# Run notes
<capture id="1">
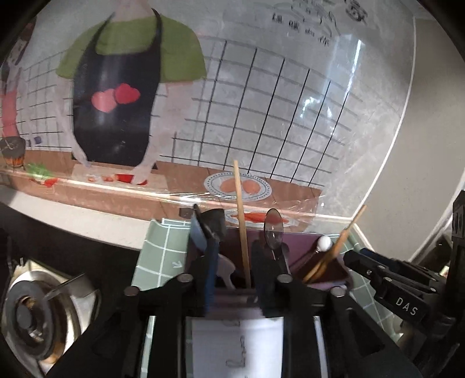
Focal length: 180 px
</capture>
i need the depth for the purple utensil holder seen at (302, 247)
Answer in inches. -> About 9.0 inches from the camera.
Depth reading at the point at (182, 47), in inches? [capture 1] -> That's 6.5 inches.
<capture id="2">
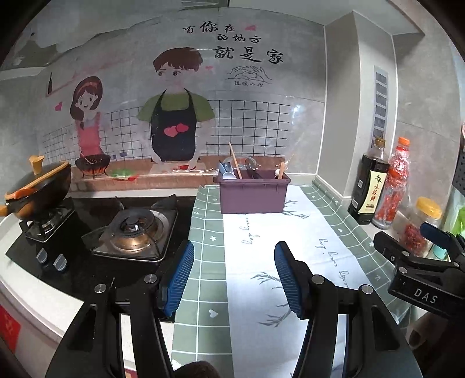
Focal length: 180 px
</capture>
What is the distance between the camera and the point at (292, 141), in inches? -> I'd estimate 23.8 inches.
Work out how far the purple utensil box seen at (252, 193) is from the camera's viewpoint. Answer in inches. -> That's 18.8 inches.
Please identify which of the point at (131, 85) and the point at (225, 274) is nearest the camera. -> Closer: the point at (225, 274)
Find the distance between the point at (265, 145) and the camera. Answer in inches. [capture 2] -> That's 24.0 inches.
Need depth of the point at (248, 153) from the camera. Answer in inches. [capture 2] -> About 24.3 inches.
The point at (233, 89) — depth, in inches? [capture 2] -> 20.1 inches or so.
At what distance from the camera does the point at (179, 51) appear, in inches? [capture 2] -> Looks like 16.8 inches.
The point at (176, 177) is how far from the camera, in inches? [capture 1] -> 11.0 inches, roughly.
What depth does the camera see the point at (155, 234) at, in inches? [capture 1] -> Estimated at 10.9 inches.
